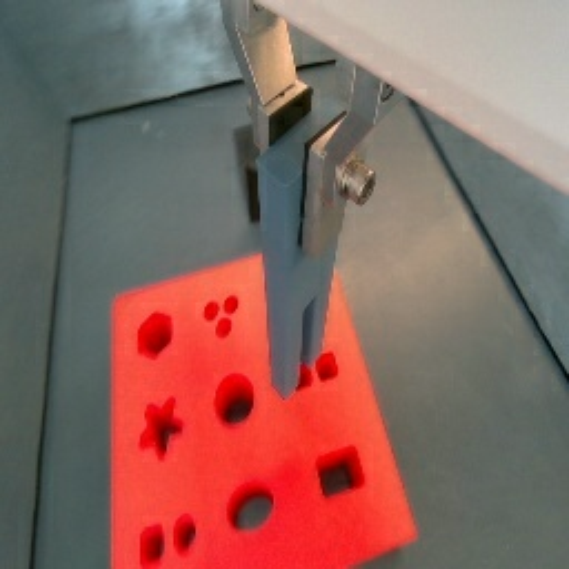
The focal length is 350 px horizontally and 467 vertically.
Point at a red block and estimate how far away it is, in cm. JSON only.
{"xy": [201, 427], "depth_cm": 29.8}
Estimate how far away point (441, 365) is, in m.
0.37
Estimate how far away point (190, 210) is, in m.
0.47
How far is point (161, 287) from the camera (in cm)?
35.7
